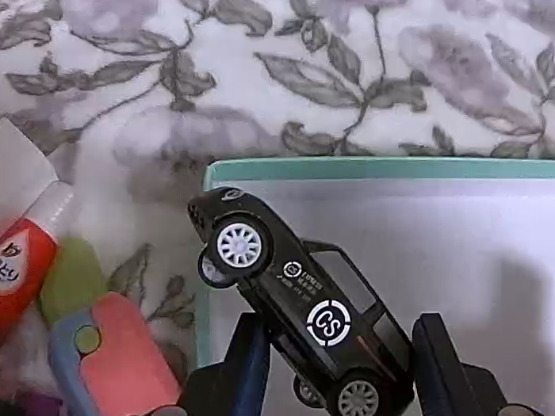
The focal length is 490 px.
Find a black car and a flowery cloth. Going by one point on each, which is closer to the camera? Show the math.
Black car: pixel (306, 307), depth ≈ 10.3 cm
Flowery cloth: pixel (258, 32), depth ≈ 25.9 cm
Comparison: 10.3 < 25.9
Closer: black car
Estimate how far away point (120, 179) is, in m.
0.202
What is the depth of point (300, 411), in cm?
17.3
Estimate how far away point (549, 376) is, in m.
0.199
